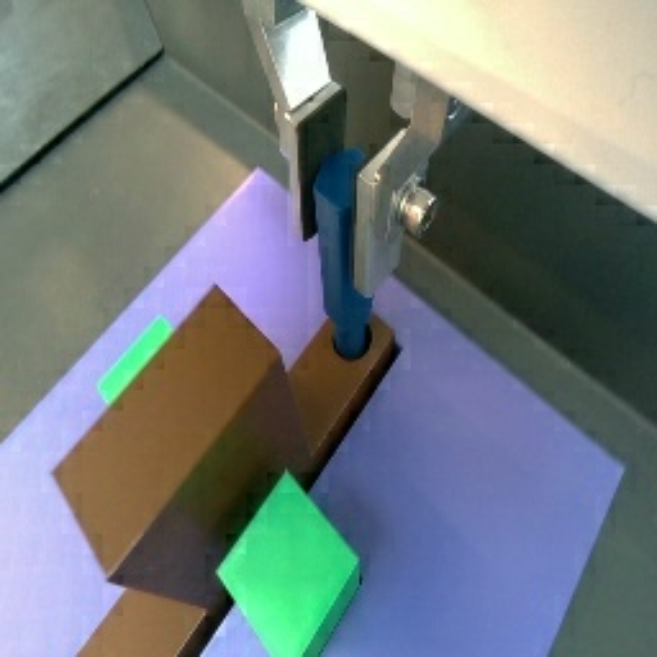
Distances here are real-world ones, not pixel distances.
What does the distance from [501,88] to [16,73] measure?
442mm

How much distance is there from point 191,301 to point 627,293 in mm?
233

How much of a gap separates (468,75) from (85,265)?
31.9cm

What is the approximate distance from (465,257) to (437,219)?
0.027 metres

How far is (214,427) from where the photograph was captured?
10.3 cm

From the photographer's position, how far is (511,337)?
10.01 inches

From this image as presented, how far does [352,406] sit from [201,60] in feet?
1.026

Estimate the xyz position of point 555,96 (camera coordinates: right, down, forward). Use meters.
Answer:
(0.036, -0.027, 0.061)

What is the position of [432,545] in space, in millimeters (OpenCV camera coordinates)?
(45, 66, 162)

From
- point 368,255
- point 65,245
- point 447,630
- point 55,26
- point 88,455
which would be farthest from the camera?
point 55,26

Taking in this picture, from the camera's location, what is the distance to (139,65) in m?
0.402

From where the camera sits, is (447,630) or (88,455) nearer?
(88,455)

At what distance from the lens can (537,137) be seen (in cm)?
6.6

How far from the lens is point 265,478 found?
13.6cm

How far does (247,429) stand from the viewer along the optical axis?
11.3 cm

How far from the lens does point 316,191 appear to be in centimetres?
12.9

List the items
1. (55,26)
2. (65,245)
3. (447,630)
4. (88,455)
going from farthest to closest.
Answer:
(55,26) → (65,245) → (447,630) → (88,455)

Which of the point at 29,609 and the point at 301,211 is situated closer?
the point at 301,211

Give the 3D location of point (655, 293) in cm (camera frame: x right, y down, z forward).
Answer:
(16.8, -1.3, 19.9)

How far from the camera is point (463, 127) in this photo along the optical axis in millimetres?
233

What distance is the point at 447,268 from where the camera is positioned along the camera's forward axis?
0.279m

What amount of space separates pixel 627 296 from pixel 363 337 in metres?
0.146

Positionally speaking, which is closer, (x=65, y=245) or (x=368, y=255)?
(x=368, y=255)
